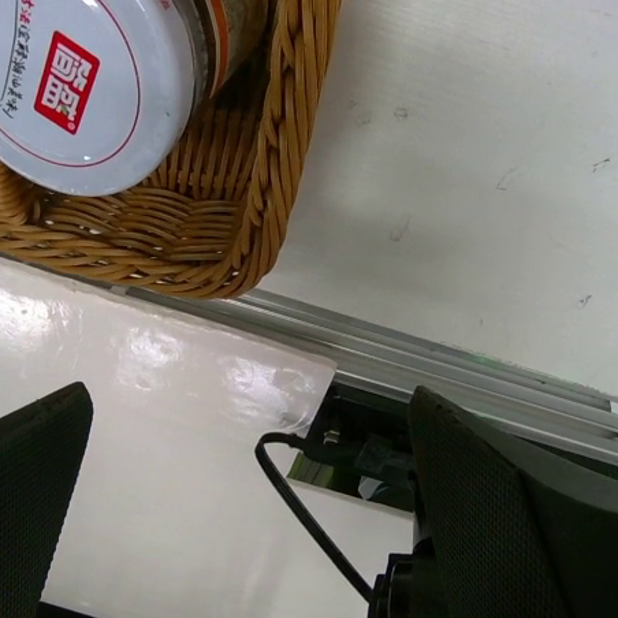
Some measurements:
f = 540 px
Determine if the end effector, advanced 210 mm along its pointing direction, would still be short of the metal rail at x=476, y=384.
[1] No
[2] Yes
1
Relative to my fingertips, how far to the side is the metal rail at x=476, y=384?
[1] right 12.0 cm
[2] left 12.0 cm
1
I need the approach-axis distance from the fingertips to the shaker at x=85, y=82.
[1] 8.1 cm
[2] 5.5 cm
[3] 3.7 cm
3
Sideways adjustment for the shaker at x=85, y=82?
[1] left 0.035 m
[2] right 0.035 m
1
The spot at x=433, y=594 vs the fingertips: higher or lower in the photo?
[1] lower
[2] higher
1
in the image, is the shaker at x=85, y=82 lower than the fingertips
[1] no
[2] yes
1
